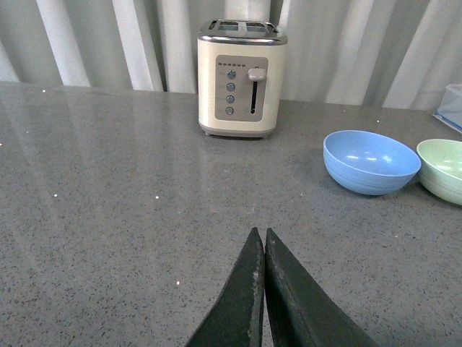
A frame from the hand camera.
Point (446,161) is 2.3 centimeters above the table.
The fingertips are 17.3 centimeters off the table.
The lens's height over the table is 24.7 centimeters.
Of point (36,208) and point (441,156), point (36,208) is lower.
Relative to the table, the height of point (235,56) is 15.2 centimeters.
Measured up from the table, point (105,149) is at 0.0 centimeters.
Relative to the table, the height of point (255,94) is 9.3 centimeters.
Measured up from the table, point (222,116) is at 5.2 centimeters.
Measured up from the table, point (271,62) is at 14.6 centimeters.
